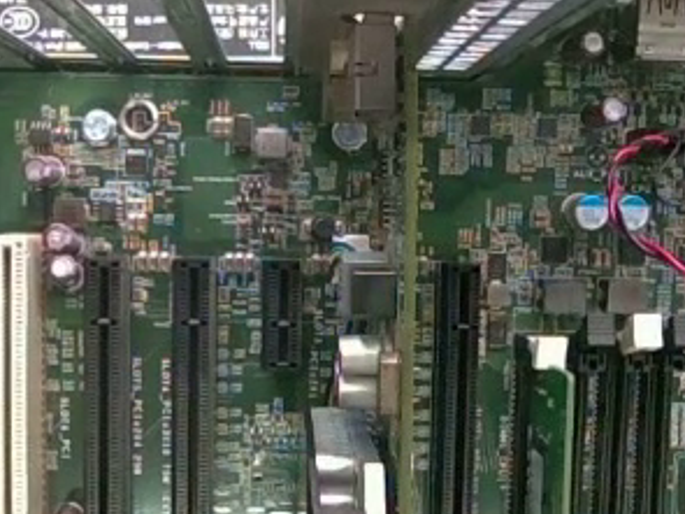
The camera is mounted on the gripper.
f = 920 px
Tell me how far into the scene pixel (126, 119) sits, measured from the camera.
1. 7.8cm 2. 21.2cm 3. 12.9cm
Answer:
2
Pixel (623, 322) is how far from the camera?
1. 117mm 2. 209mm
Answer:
2
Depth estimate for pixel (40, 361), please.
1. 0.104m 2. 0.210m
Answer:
2
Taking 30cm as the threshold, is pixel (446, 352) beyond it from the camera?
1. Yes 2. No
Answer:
2
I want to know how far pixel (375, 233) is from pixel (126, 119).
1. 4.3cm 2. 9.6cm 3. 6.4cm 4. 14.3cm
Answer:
3
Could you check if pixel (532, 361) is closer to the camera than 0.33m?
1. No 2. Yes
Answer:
2
